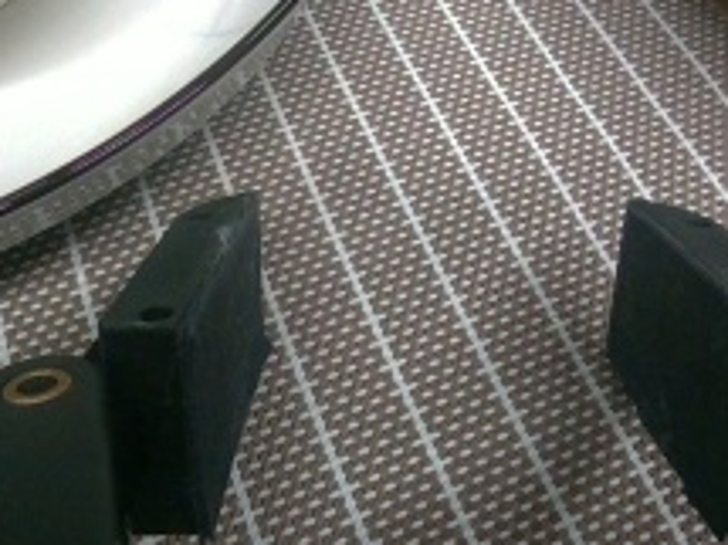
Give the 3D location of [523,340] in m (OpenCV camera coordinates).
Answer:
(0.024, 0.010, 0.109)

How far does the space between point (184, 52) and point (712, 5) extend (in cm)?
10.3

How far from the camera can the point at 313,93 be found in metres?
0.128

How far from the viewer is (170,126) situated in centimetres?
9.0

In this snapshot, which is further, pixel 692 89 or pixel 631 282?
pixel 692 89

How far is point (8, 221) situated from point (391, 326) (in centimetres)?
5.3

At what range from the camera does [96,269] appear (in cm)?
11.2

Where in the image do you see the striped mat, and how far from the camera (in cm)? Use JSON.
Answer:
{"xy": [418, 164], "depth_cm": 12.2}

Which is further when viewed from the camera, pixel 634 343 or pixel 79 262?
pixel 79 262

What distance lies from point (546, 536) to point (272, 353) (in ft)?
0.145

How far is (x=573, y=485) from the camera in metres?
0.100

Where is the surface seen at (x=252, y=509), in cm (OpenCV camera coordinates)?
(-1.4, 3.1, 9.7)

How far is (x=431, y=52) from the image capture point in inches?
5.27

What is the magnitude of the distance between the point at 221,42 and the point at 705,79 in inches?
3.47

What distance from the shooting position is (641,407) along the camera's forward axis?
0.311 feet

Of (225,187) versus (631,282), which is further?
(225,187)

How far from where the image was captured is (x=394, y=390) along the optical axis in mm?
105

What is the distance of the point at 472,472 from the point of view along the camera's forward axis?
0.100 m
